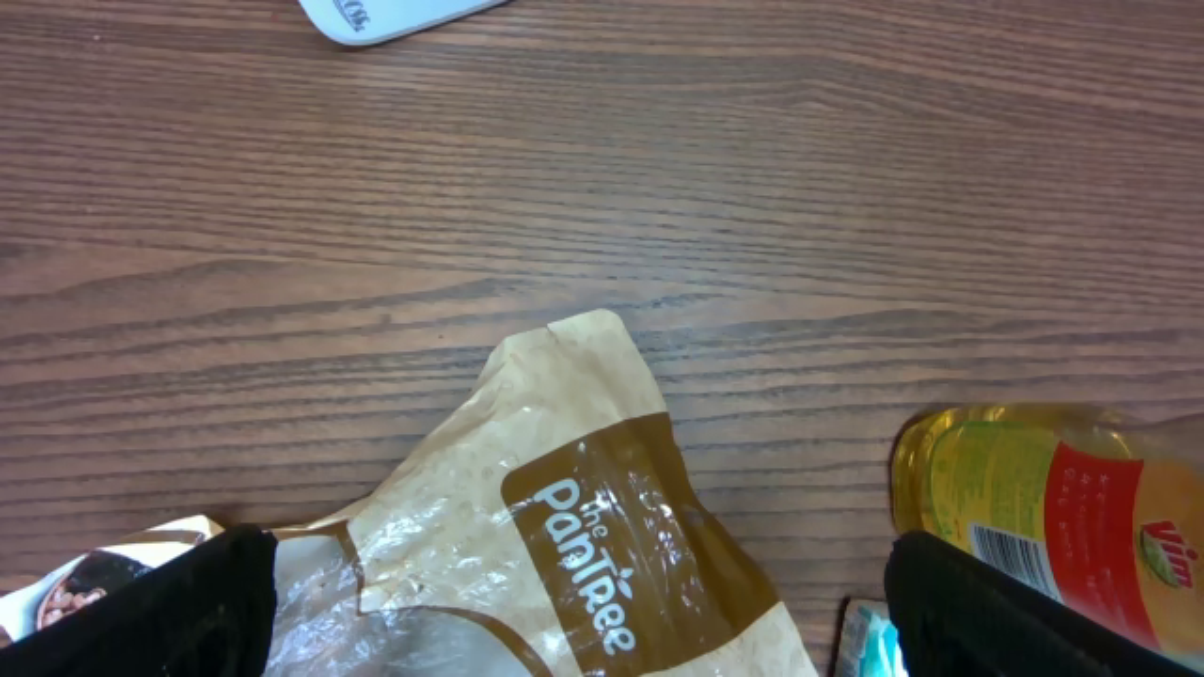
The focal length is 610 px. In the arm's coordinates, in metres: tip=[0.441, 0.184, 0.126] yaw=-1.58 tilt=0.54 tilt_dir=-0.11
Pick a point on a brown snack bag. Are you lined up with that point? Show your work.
Brown snack bag: at (586, 508)
Where the gripper would land: (580, 484)
Offset right in the picture ≈ 0.001 m
Offset up in the picture ≈ -0.006 m
Picture right, in the arm's axes = (cos(yaw), sin(yaw)) = (cos(-1.58), sin(-1.58)) = (-0.009, -1.000)
Picture up, in the arm's axes = (-sin(yaw), cos(yaw)) = (1.000, -0.009)
Move = offset right × picture right + offset up × picture up = 0.001 × (-0.009, -1.000) + (-0.006) × (1.000, -0.009) = (-0.006, -0.001) m
New position = tip + move = (0.441, 0.184) + (-0.006, -0.001) = (0.435, 0.183) m
Length of the move = √((-0.006)² + (-0.001)²) = 0.006 m
Lined up (within 0.02 m)? 0.006 < 0.02, so yes
